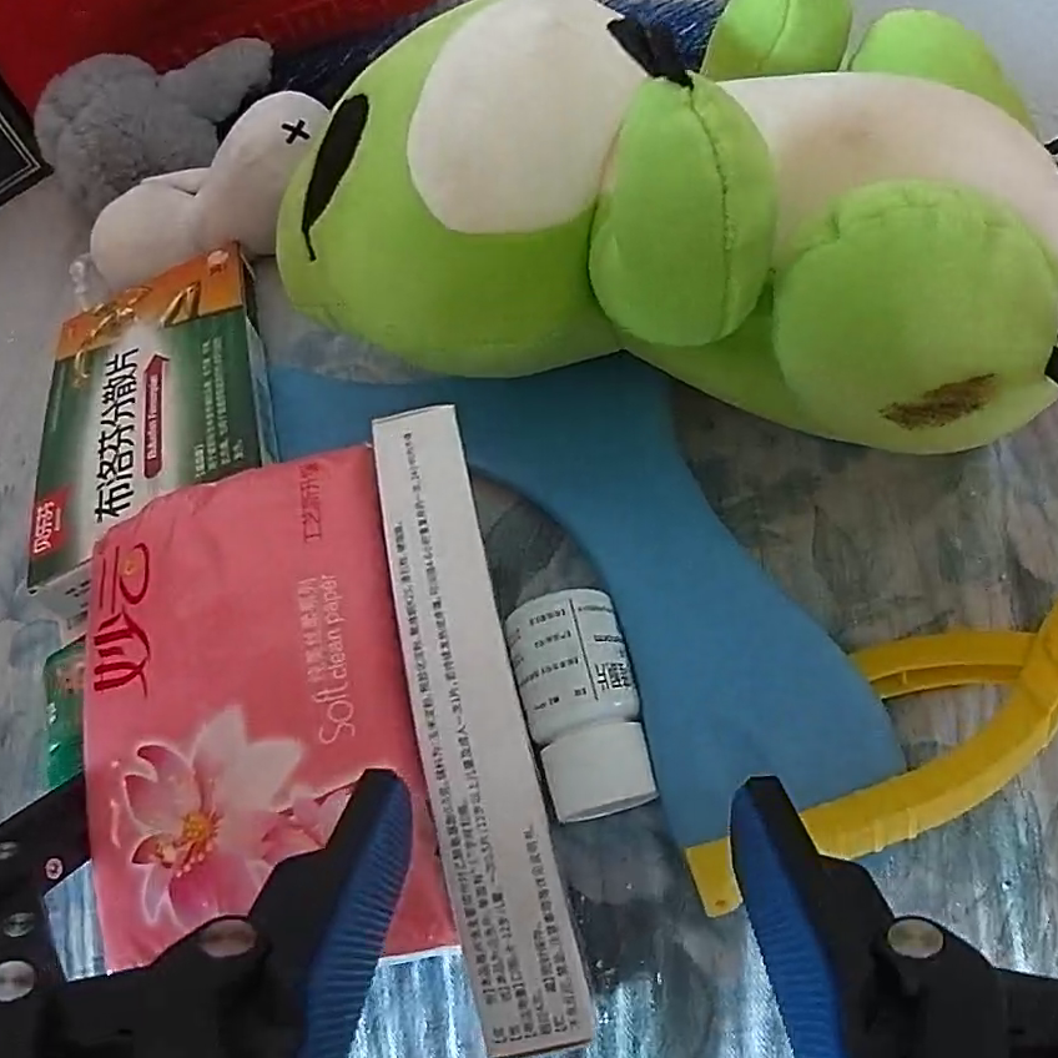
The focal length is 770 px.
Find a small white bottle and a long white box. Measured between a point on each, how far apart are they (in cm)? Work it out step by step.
Small white bottle: pixel (582, 705), depth ≈ 17.1 cm
Long white box: pixel (467, 674), depth ≈ 12.7 cm
Gap in the image plane ≈ 2.3 cm
Depth gap = 17.1 - 12.7 = 4.4 cm
Straight-line distance = √(gap in the image plane² + depth gap²) = √(2.3² + 4.4²) = 5.0 cm
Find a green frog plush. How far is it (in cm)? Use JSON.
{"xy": [666, 225], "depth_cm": 12.1}
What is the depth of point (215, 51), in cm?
30.0
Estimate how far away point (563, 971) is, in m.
0.11
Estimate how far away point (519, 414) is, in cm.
21.4
